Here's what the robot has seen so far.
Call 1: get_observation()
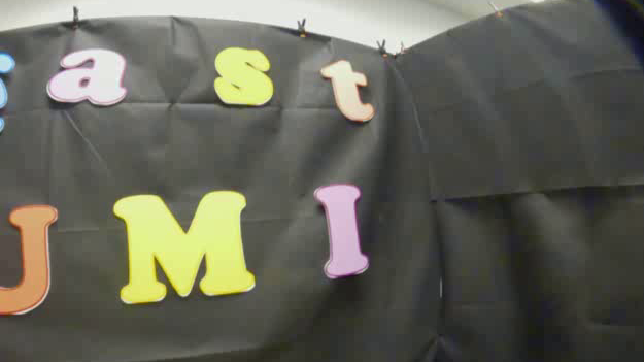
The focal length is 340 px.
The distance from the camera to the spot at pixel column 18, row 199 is 23 inches.
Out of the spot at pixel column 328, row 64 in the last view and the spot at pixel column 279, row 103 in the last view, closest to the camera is the spot at pixel column 279, row 103 in the last view.
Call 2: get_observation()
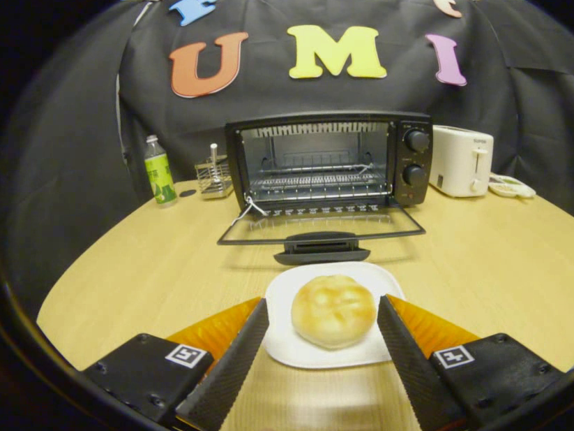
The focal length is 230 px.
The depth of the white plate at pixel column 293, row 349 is 6 inches.
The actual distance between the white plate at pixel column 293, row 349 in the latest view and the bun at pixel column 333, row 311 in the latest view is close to 2 inches.
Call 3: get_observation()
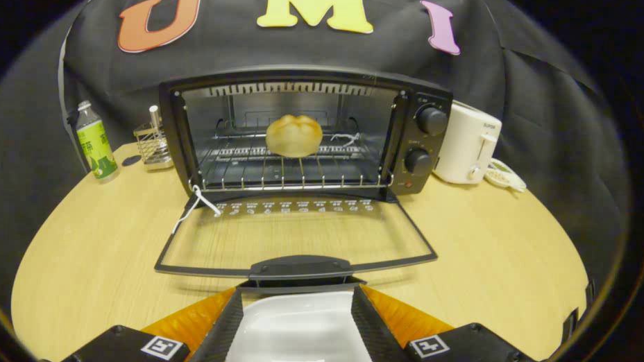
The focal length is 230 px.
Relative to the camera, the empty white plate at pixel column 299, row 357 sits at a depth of 5 inches.
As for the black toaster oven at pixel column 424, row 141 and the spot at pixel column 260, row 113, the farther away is the spot at pixel column 260, row 113.
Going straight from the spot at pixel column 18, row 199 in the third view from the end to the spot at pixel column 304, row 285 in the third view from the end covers 32 inches.
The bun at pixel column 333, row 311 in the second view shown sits 6 inches from the camera.
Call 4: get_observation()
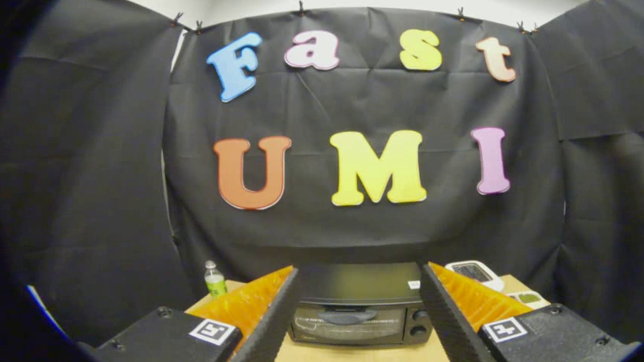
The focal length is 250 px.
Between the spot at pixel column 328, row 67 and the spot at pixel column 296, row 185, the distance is 23 inches.
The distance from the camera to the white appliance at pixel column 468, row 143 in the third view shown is 13 inches.
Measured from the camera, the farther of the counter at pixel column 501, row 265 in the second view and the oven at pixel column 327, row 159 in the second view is the oven.
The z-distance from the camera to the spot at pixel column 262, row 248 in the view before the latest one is 9 inches.
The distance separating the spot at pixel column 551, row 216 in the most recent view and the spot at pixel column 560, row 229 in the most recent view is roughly 5 inches.
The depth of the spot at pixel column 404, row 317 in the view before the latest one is 4 inches.
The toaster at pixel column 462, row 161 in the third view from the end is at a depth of 13 inches.
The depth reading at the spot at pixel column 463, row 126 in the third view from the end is 25 inches.
